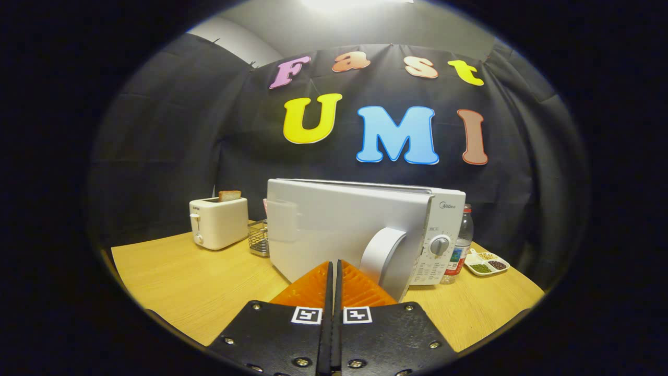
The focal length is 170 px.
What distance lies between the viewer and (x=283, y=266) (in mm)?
298

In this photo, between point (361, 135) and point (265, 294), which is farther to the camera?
point (361, 135)

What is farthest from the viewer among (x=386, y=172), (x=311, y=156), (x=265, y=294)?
(x=311, y=156)

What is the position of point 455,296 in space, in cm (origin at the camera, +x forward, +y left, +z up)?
(23.3, -25.0, -25.0)

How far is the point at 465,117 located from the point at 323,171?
71.3 centimetres

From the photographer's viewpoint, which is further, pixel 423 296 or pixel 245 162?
pixel 245 162

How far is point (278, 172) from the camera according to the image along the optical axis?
78.3 centimetres

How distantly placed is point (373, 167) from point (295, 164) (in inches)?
13.97

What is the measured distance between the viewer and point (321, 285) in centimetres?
9.9

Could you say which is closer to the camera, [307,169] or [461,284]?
[461,284]

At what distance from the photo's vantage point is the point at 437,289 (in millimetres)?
278

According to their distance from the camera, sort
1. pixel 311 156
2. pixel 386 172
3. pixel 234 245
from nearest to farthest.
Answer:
1. pixel 234 245
2. pixel 386 172
3. pixel 311 156

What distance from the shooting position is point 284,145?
0.771 m

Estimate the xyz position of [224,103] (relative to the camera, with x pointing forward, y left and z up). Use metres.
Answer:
(0.777, 0.753, 0.689)

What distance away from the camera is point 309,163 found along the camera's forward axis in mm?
744

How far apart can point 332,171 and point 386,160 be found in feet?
0.756

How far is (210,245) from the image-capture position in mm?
388

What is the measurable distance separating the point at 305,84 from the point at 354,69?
29.2cm

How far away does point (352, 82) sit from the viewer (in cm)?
68.3

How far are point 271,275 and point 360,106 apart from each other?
795mm

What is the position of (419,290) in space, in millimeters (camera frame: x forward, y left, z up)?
(286, -178, -238)

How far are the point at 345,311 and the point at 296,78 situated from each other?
1.136 metres

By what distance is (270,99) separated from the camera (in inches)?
31.43
